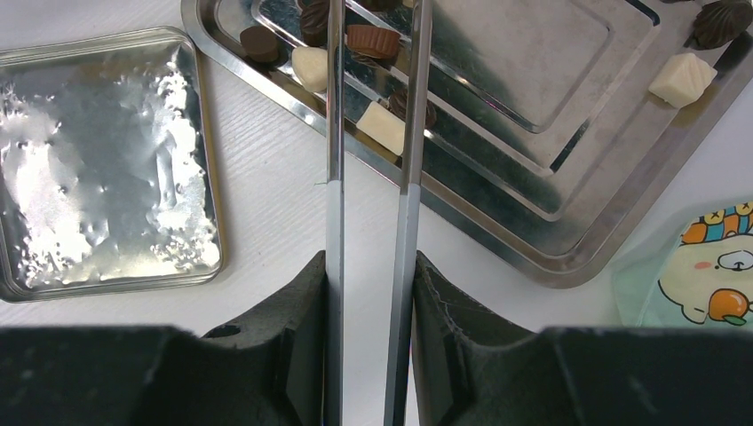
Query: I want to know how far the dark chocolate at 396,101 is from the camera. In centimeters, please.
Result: 25.7 cm.
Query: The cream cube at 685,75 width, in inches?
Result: 1.1 in.
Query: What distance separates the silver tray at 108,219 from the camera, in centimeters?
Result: 28.7 cm.
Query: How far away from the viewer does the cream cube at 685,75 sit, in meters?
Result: 0.246 m.
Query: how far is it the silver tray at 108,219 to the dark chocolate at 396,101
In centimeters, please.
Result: 23.1 cm.
